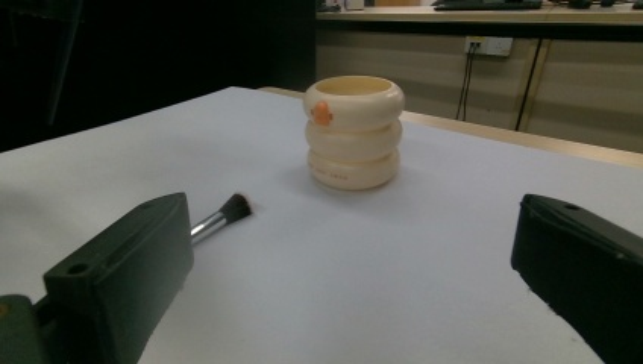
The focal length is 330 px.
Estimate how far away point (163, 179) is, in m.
0.387
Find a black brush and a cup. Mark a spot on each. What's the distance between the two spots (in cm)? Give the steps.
Black brush: at (235, 208), depth ≈ 30.6 cm
Cup: at (354, 103), depth ≈ 29.6 cm
Difference across the image ≈ 14.5 cm
Depth difference = 30.6 - 29.6 = 1.0 cm
Total distance = √(difference across the image² + depth difference²) = √(14.5² + 1.0²) = 14.5 cm
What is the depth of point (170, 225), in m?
0.076
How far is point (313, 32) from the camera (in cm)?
143.6
